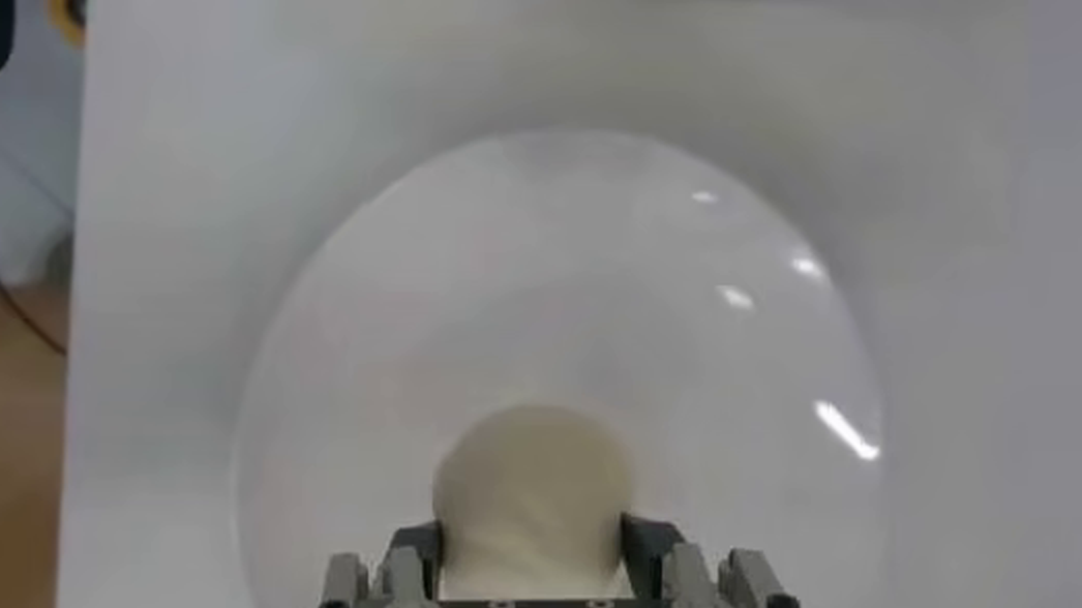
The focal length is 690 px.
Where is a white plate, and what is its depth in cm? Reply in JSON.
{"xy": [334, 340], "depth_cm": 29.3}
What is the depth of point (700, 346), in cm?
34.2
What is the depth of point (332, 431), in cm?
29.9
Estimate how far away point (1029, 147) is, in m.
0.40
